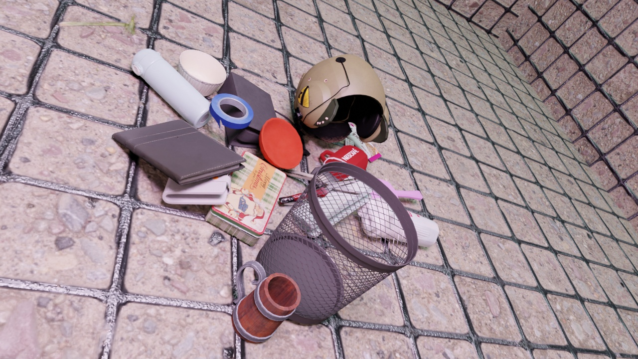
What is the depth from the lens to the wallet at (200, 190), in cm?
87.7
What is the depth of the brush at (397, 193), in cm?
122.3
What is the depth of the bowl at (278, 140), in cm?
103.9
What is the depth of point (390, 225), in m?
1.08
